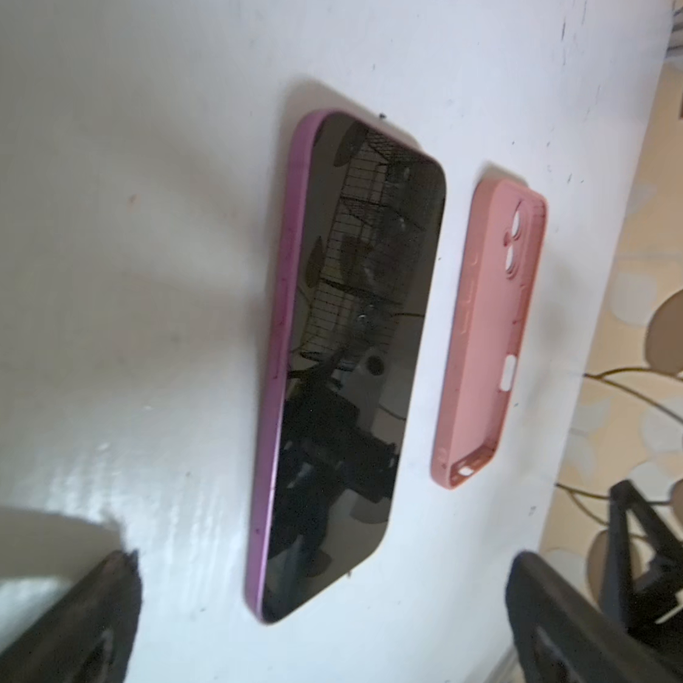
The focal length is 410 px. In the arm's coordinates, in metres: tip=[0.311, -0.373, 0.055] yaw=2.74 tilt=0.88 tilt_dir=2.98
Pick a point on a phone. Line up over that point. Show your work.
Phone: at (364, 186)
Going straight down, the gripper lands at: (227, 505)
Offset right in the picture: about 0.052 m
Offset up in the picture: about 0.083 m
Picture right, in the arm's axes = (cos(yaw), sin(yaw)) = (cos(2.74), sin(2.74)) = (-0.920, 0.391)
Picture up, in the arm's axes = (-sin(yaw), cos(yaw)) = (-0.391, -0.920)
Move = offset right * picture right + offset up * picture up = 0.052 * (-0.920, 0.391) + 0.083 * (-0.391, -0.920) = (-0.080, -0.056) m
New position = tip + move = (0.311, -0.373) + (-0.080, -0.056) = (0.231, -0.429) m
Distance to move = sqrt((-0.080)^2 + (-0.056)^2) = 0.098 m
Lined up before moving (within 0.02 m)? 0.098 >= 0.02, so no
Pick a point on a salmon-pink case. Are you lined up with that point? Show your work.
Salmon-pink case: at (506, 221)
Going straight down, the gripper lands at: (227, 505)
Offset right in the picture: about 0.176 m
Offset up in the picture: about 0.072 m
Picture right, in the arm's axes = (cos(yaw), sin(yaw)) = (cos(2.74), sin(2.74)) = (-0.920, 0.391)
Picture up, in the arm's axes = (-sin(yaw), cos(yaw)) = (-0.391, -0.920)
Move = offset right * picture right + offset up * picture up = 0.176 * (-0.920, 0.391) + 0.072 * (-0.391, -0.920) = (-0.190, 0.003) m
New position = tip + move = (0.311, -0.373) + (-0.190, 0.003) = (0.121, -0.370) m
Distance to move = sqrt((-0.190)^2 + 0.003^2) = 0.190 m
Lined up (within 0.02 m)? 0.190 >= 0.02, so no
